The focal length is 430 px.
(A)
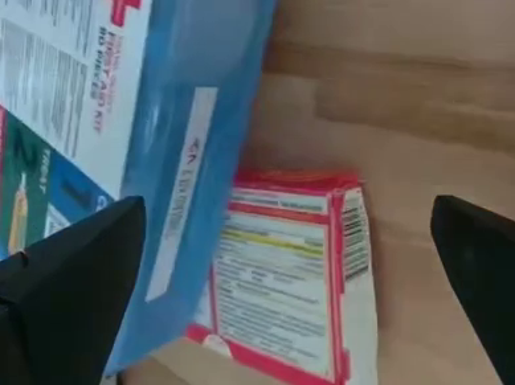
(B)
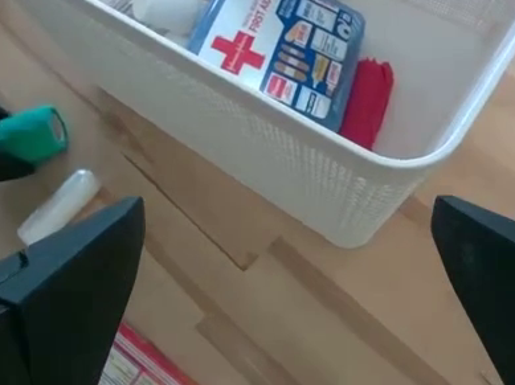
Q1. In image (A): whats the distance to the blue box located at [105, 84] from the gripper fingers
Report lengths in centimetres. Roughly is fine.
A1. about 7 centimetres

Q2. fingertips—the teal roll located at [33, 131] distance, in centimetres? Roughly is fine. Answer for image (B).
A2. about 34 centimetres

